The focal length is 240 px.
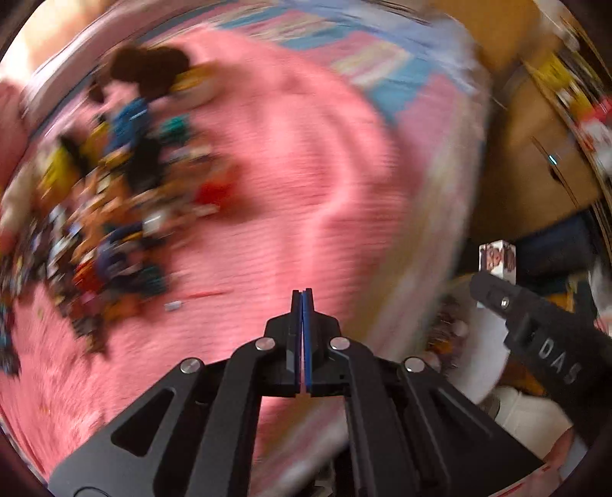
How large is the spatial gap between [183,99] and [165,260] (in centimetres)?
21.7

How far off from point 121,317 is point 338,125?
0.310m

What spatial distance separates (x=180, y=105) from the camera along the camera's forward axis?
25.1 cm

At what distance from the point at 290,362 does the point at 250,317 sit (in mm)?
116

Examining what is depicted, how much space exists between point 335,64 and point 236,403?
473mm

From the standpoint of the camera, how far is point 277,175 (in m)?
0.221

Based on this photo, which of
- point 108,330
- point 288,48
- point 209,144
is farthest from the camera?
point 288,48

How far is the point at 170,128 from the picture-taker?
0.727 feet

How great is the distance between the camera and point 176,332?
0.183 meters

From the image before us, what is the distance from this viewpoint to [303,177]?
0.702 ft

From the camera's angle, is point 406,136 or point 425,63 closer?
point 406,136

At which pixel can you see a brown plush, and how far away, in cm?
(149, 71), 21.8 cm

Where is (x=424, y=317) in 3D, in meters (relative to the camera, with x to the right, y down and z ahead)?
(0.133, 0.082, 0.225)

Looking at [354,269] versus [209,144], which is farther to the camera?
[209,144]

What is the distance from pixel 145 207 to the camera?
7.52 inches

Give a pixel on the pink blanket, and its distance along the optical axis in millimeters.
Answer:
(291,184), 216 millimeters

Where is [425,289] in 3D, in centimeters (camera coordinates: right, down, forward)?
(13.3, 5.2, 22.9)

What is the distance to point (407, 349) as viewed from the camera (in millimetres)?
212

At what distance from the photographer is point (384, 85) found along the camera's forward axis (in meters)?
0.319
